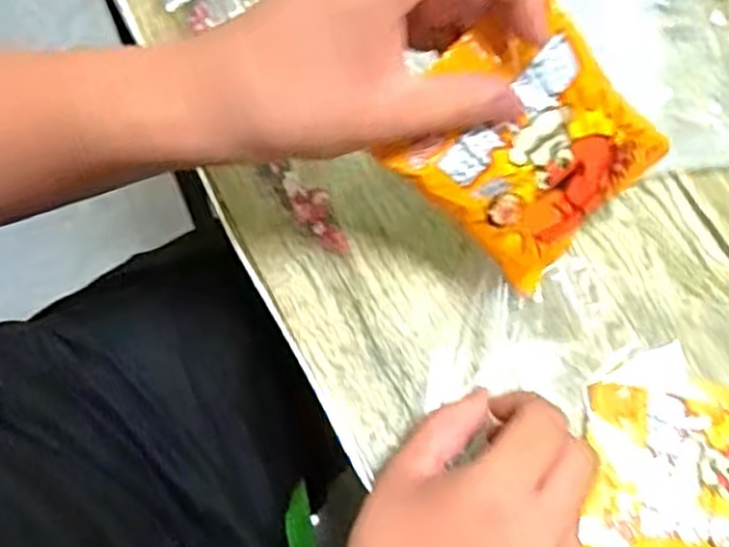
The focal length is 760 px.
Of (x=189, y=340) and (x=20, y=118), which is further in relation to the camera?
(x=189, y=340)

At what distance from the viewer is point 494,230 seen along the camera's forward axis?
33.9 cm

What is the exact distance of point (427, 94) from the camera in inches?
11.37

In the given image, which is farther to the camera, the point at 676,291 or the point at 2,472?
the point at 676,291

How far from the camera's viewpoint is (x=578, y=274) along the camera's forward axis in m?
0.385

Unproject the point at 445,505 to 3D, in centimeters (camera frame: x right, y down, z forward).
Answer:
(3.1, 9.0, 29.1)

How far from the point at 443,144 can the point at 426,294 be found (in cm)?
10.1

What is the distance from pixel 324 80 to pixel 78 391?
268 millimetres

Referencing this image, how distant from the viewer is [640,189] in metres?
0.421

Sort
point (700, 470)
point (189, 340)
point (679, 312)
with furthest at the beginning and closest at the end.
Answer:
point (189, 340), point (679, 312), point (700, 470)

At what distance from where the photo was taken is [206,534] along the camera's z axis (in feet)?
1.462

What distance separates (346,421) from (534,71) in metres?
0.179

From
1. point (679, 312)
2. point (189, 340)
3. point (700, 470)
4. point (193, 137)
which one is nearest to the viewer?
point (193, 137)

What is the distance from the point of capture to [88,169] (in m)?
0.308

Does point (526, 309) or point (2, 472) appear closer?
point (2, 472)

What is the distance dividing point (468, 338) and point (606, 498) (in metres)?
0.099

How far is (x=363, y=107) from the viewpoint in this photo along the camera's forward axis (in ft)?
0.938

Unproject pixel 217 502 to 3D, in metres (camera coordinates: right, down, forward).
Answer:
(-0.091, 0.142, 0.462)

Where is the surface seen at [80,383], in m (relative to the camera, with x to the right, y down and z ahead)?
(-0.171, 0.066, 0.448)

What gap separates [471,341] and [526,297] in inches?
1.41

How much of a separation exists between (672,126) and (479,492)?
0.250 meters

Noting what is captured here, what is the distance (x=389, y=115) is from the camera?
0.288 metres

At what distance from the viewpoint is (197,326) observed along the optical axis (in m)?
0.533
